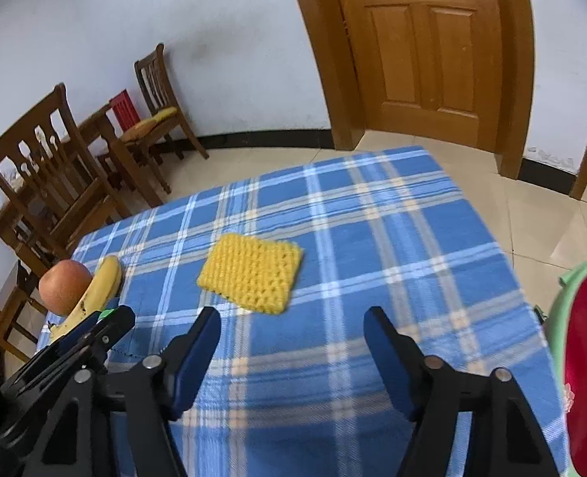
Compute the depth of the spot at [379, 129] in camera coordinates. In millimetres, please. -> 1366 millimetres
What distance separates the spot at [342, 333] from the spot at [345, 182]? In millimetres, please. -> 160 millimetres
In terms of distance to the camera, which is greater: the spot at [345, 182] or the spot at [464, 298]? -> the spot at [345, 182]
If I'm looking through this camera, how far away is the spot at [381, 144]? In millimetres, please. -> 1290 millimetres
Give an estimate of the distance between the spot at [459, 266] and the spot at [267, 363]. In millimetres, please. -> 155 millimetres
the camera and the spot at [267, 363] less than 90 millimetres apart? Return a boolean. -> false
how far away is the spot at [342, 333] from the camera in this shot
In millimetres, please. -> 159 millimetres
